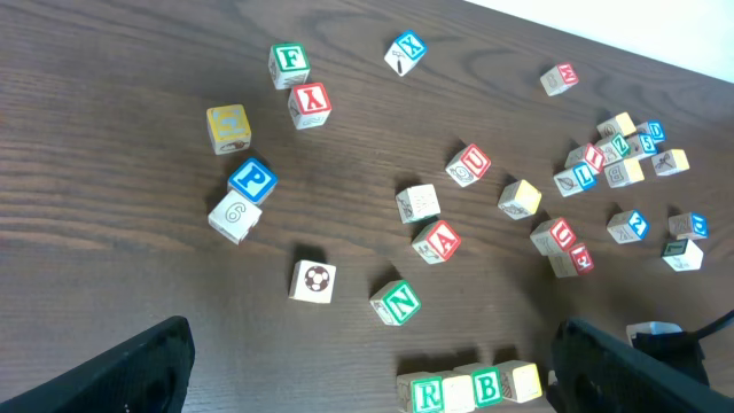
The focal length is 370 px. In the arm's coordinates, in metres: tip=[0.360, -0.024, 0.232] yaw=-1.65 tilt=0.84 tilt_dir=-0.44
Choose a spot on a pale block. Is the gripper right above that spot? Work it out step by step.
Pale block: pixel (314, 274)
Spot straight below the gripper: (260, 330)
Gap right in the picture ≈ 0.036 m
Gap up in the picture ≈ 0.045 m
Picture right, in the arm's axes = (cos(yaw), sin(yaw)) = (cos(-1.65), sin(-1.65)) = (-0.079, -0.997)
Picture up, in the arm's axes = (-sin(yaw), cos(yaw)) = (0.997, -0.079)
Move = gap right × picture right + gap up × picture up = 0.036 × (-0.079, -0.997) + 0.045 × (0.997, -0.079) = (0.042, -0.039) m
Goal = tip + move = (0.360, -0.024) + (0.042, -0.039) = (0.402, -0.063) m
Distance to move = √(0.042² + (-0.039)²) = 0.057 m
Lined up (within 0.02 m)? 0.057 ≥ 0.02, so no
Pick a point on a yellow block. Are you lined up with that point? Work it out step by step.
Yellow block: pixel (227, 122)
Spot straight below the gripper: (260, 330)
Gap right in the picture ≈ -0.047 m
Gap up in the picture ≈ 0.166 m
Picture right, in the arm's axes = (cos(yaw), sin(yaw)) = (cos(-1.65), sin(-1.65)) = (-0.079, -0.997)
Picture up, in the arm's axes = (-sin(yaw), cos(yaw)) = (0.997, -0.079)
Move = gap right × picture right + gap up × picture up = -0.047 × (-0.079, -0.997) + 0.166 × (0.997, -0.079) = (0.169, 0.034) m
Goal = tip + move = (0.360, -0.024) + (0.169, 0.034) = (0.529, 0.010) m
Distance to move = √(0.169² + 0.034²) = 0.172 m
Lined up (within 0.02 m)? 0.172 ≥ 0.02, so no
